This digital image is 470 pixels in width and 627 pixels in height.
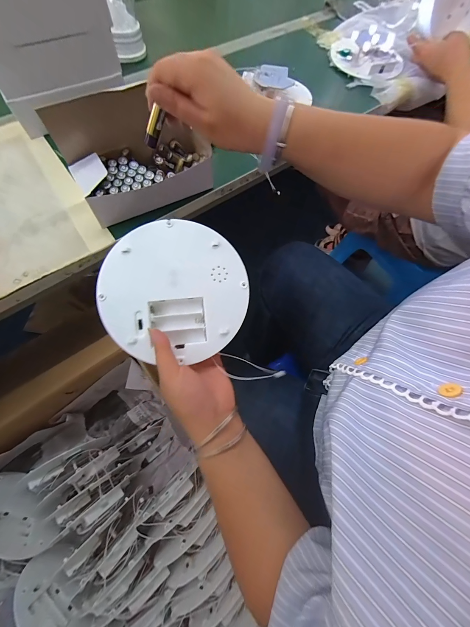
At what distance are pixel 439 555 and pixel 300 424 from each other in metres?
0.218

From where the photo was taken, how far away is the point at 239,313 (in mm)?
265

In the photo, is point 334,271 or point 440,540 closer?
point 440,540

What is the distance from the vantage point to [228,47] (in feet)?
1.725

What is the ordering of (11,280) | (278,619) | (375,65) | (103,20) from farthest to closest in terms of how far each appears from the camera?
1. (375,65)
2. (103,20)
3. (11,280)
4. (278,619)

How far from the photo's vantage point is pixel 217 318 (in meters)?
0.265

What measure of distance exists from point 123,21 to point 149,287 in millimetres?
565

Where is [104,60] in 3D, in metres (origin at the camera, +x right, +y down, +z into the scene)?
(-0.196, -0.379, 0.377)

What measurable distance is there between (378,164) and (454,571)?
1.579 ft

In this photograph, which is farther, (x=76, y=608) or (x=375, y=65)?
(x=375, y=65)

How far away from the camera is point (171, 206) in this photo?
0.368m

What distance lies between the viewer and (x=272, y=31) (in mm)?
556

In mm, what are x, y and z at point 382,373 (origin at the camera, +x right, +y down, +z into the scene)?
(120, 49, 205)

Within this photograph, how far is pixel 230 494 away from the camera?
233 millimetres

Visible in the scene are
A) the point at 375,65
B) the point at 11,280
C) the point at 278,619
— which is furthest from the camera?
the point at 375,65

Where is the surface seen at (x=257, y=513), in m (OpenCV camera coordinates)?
(0.020, 0.182, 0.229)

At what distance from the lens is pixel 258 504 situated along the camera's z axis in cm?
23.2

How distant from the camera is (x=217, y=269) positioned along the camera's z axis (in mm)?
270

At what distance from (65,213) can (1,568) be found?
0.525m

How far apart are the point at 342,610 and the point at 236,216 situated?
70.7cm

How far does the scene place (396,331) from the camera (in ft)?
0.740

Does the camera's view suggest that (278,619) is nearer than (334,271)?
Yes

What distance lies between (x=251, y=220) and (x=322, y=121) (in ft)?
1.484
